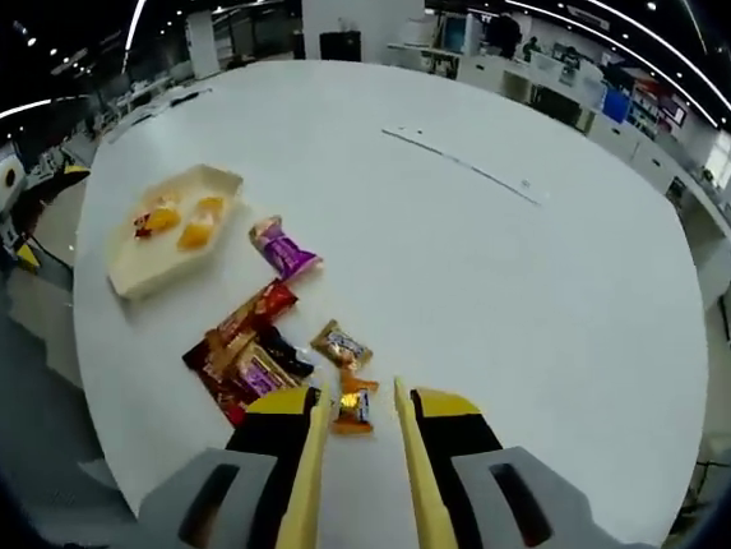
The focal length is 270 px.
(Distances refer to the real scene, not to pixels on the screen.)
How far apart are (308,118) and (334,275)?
41.2cm

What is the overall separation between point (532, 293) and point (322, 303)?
0.20m

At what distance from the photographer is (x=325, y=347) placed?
19.2 cm

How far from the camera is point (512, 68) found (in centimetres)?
140.1

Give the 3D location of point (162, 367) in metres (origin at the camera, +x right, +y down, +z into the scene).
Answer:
(-0.179, 0.083, 0.179)

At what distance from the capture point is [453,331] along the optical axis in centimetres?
20.5

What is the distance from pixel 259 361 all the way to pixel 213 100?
97.9 cm

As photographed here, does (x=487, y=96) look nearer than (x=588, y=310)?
No

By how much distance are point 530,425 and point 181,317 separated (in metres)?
0.31

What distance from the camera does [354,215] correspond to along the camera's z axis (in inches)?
11.33

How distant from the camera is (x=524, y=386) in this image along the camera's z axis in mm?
172

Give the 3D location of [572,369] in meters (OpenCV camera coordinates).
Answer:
(0.181, 0.084, 0.175)

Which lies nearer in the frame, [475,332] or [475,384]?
[475,384]

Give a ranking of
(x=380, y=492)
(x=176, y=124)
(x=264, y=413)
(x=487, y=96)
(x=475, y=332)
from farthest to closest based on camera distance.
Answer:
1. (x=487, y=96)
2. (x=176, y=124)
3. (x=475, y=332)
4. (x=380, y=492)
5. (x=264, y=413)

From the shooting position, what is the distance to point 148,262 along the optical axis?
9.65 inches

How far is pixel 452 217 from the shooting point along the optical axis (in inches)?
11.25

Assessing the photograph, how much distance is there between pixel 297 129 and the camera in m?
0.44

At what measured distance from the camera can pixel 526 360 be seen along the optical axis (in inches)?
7.28

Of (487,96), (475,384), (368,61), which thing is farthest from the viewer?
(368,61)

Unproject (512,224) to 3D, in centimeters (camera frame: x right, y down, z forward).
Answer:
(17.4, -5.9, 28.3)

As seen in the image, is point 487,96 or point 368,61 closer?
point 487,96

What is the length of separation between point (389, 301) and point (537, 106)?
325.2 cm

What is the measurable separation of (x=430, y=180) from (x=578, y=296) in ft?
0.76
